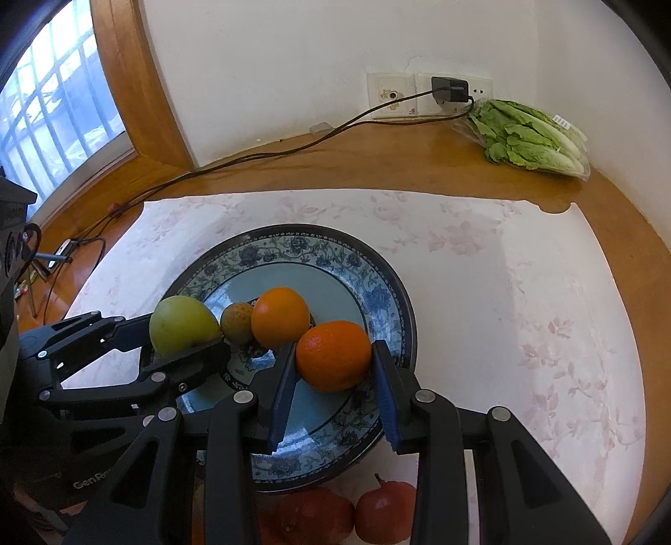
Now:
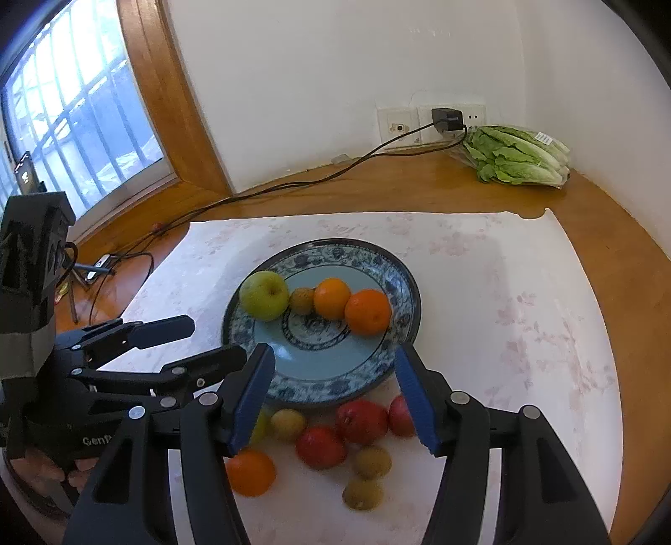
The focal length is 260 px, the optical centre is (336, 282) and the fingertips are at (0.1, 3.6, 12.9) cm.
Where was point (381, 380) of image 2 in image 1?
[347, 463]
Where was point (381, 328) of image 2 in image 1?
[351, 375]
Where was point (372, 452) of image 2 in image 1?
out of view
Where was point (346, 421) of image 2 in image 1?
[289, 528]
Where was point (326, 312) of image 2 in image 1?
[268, 341]
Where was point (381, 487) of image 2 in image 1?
out of view
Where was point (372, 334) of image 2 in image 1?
[337, 384]
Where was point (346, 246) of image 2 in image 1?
[310, 236]
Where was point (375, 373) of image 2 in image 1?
[340, 447]
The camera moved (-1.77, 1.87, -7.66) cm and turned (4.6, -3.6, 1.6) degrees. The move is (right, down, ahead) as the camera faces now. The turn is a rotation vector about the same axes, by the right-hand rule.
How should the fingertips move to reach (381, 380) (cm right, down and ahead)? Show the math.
Same point in image 1: (347, 463)
Lens distortion: too large to triangulate
Depth by eye ≈ 15.8 cm
Right of the camera ≈ 2.9 cm
Down from the camera ≈ 6.3 cm
Offset = (right, down, depth) - fingertips = (2.9, 6.3, 15.8) - (0.1, 3.6, 12.9) = (2.8, 2.7, 2.9) cm
Between the fingers? no
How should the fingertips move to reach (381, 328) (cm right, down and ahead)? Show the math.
Same point in image 1: (351, 375)
Lens distortion: small
Without the rotation = (351, 375) rotated by (-4.6, 3.6, -1.6) degrees = (371, 399)
Disparity in y = 399 - 328 = 71 px
Pixels from centre = 399 - 282 = 117 px
Depth = (focal length · move down - pixels from centre · move ahead) / disparity = (260 · 1.87 - 117 · (-7.66)) / 71 = (486.2 - (-896.22)) / 71 = 1382.42 / 71 = 19.5 cm
Right of the camera = (x - centre x) · depth / focal length = (381 - 336) · 19.5 / 260 = 3.4 cm
Down from the camera = (y - centre y) · depth / focal length = (328 - 282) · 19.5 / 260 = 3.5 cm
Offset = (right, down, depth) - fingertips = (3.4, 3.5, 19.5) - (0.1, 3.6, 12.9) = (3.3, -0.1, 6.6) cm
Between the fingers? no
